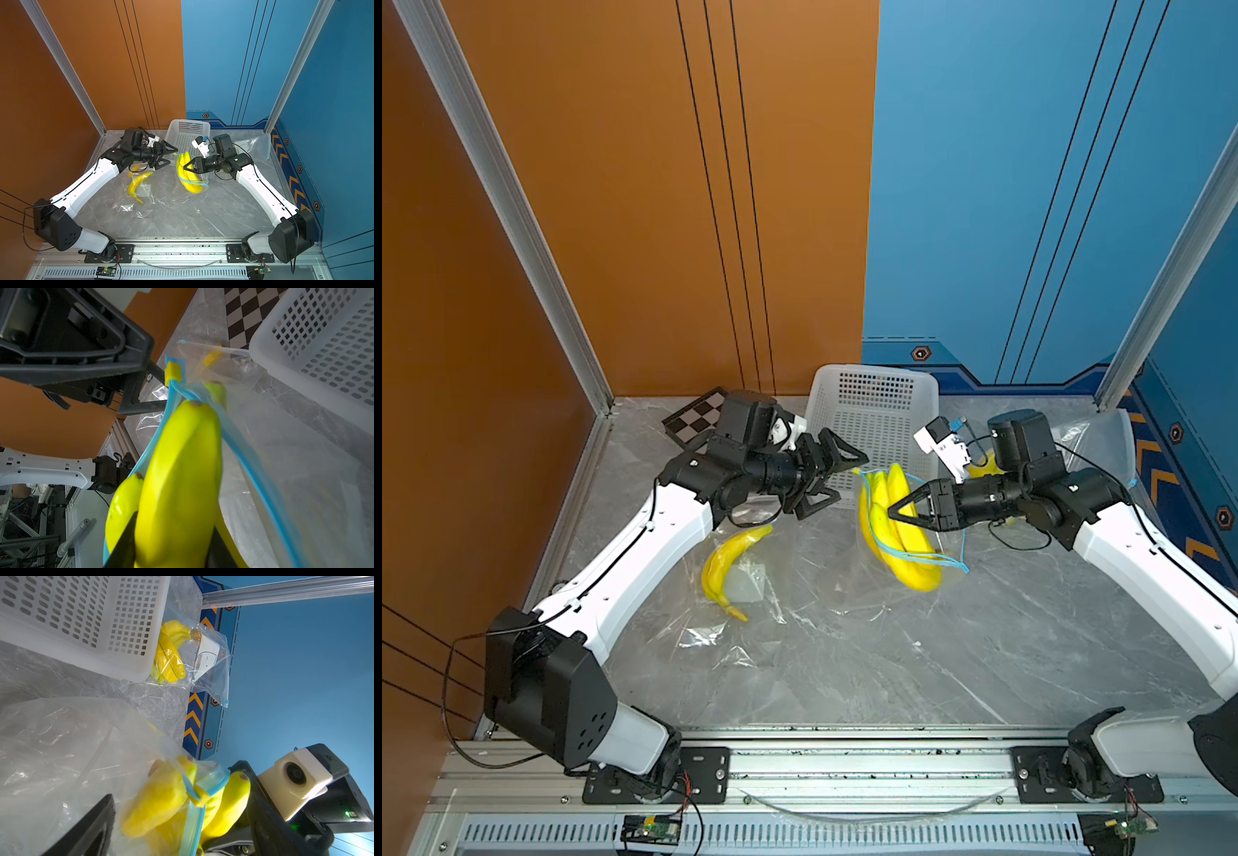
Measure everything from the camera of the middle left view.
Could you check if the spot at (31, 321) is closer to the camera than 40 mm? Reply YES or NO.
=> NO
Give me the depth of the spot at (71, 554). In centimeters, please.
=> 68.2 cm
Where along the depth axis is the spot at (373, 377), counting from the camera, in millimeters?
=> 265 mm
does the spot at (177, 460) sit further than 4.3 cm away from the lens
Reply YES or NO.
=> YES
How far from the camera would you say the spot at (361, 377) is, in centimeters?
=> 27.1 cm
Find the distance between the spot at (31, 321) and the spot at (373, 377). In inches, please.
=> 15.4 in
